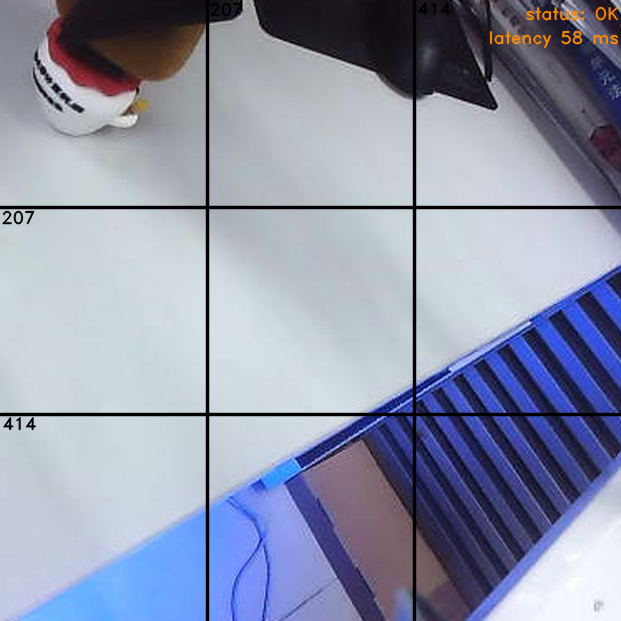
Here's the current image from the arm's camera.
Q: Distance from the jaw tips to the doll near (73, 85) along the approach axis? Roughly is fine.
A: Approximately 12 inches.
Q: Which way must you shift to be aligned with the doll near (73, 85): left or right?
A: It's left for the doll near (73, 85).
